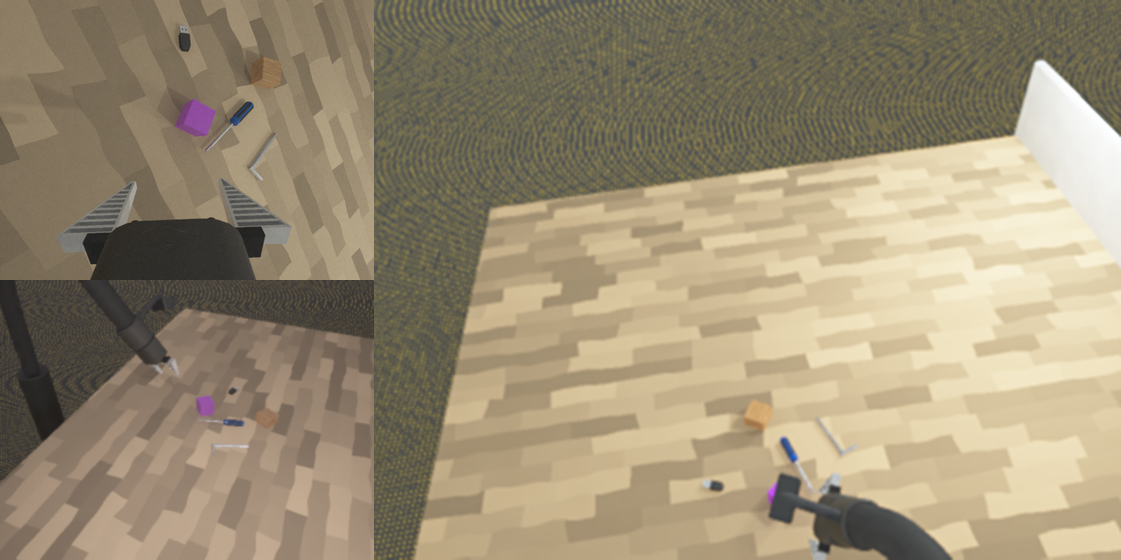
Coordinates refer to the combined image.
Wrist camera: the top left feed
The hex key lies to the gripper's right.
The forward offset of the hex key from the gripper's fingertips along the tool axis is six inches.
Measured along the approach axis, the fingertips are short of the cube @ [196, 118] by four inches.
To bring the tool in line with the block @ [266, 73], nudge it right.
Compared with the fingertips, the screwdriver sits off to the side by three inches to the right.
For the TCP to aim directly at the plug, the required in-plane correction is zero inches to the right and four inches up.
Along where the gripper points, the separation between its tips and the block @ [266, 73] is seven inches.
